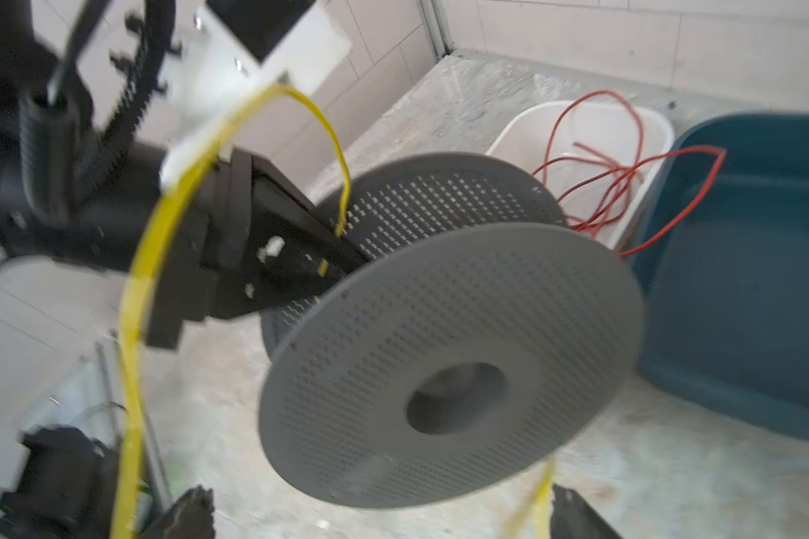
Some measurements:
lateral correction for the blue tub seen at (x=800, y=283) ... right
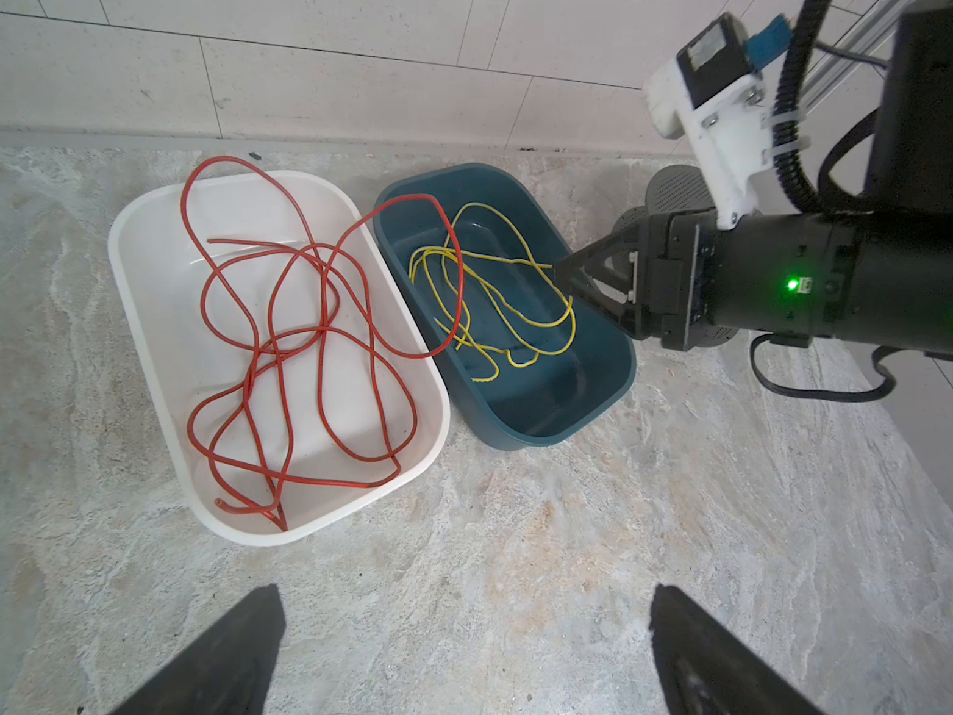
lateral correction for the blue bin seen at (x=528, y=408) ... right
